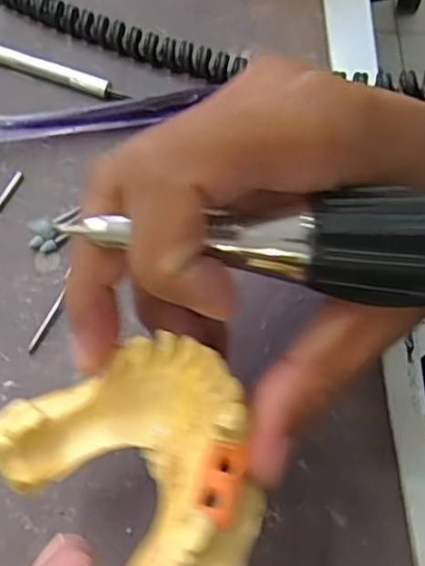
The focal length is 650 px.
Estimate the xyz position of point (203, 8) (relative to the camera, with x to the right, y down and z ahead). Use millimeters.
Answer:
(-6, -142, 348)

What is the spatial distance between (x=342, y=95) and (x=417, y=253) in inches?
1.55

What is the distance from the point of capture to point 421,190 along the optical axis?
156 mm

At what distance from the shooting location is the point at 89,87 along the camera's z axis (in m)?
0.304

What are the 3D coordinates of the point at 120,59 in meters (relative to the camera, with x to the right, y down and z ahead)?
(-0.046, -0.109, 0.322)

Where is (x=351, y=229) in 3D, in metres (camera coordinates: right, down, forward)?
(0.031, -0.011, 0.151)

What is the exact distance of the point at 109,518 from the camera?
19.9cm

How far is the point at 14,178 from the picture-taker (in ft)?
0.900

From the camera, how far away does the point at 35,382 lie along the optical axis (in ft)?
0.735

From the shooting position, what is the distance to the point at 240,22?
0.339 metres

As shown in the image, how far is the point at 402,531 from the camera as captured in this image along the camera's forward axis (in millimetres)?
200

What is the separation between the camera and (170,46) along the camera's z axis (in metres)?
0.315

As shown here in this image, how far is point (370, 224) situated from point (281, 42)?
0.698 feet

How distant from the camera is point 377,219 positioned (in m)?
0.152

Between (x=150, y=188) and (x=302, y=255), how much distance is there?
41 millimetres
